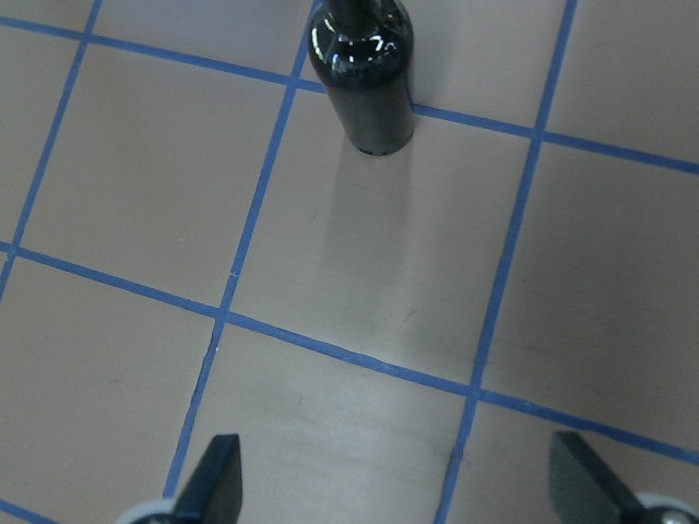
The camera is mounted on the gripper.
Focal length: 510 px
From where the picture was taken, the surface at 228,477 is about 5.3 inches away.
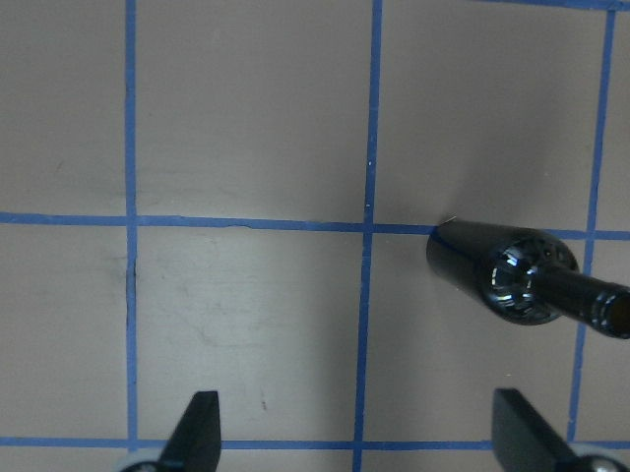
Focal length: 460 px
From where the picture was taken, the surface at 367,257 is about 18.9 inches away.
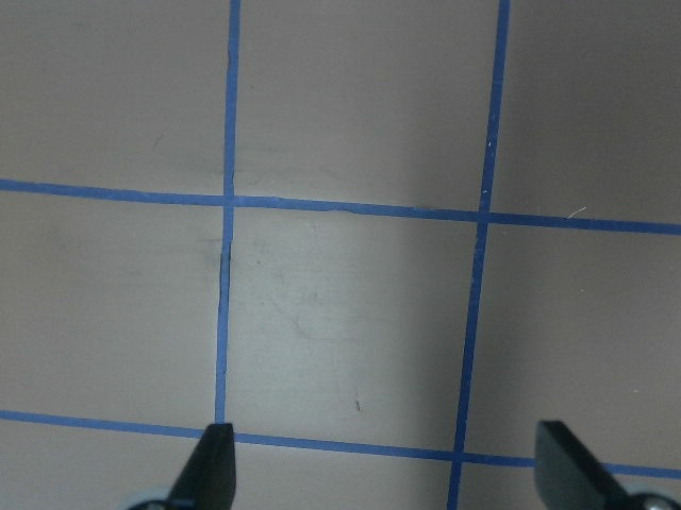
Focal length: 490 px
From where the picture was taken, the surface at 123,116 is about 18.4 inches away.
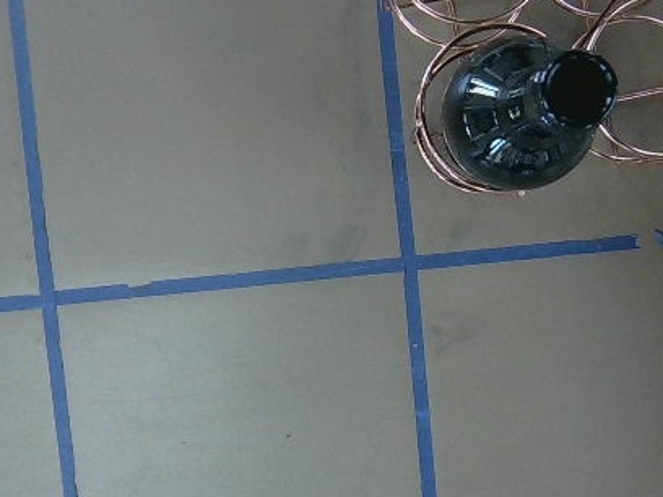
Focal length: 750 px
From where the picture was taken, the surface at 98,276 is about 20.6 inches away.
